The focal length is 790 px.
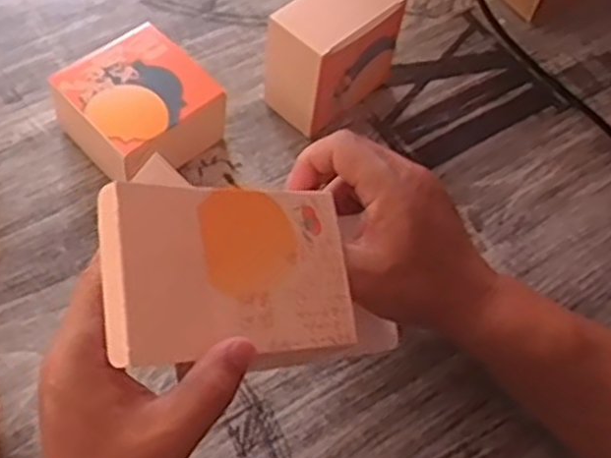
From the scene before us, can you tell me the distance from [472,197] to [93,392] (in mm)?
328

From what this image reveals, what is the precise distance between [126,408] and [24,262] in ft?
0.660

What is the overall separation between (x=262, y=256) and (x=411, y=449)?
161 millimetres

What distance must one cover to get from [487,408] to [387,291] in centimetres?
11.9

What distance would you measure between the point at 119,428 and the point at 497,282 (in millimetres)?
227

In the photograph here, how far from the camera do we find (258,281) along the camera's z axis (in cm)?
40.0

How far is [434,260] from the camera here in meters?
0.422

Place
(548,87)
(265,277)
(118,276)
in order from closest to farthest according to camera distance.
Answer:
(118,276) → (265,277) → (548,87)

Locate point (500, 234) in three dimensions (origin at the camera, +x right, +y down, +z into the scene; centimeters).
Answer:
(13.5, 0.4, 55.8)

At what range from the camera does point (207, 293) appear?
14.95 inches

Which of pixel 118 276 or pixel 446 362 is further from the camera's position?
pixel 446 362

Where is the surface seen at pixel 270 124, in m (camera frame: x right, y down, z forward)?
(-0.027, -0.078, 0.587)

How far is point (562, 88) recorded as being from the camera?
63.3 cm

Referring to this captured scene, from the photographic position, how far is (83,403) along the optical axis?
34.2 centimetres

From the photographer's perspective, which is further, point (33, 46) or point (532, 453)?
point (33, 46)

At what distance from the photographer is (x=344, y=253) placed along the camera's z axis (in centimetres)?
43.3

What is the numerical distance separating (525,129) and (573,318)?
20.6 centimetres

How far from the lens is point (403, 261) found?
0.412 meters

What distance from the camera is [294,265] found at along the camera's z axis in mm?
413

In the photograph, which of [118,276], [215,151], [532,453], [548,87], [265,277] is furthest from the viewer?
[548,87]

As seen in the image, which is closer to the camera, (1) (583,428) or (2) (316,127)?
(1) (583,428)

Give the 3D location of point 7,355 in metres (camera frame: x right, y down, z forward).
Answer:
(-0.183, 0.078, 0.474)

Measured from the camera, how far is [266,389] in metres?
0.483
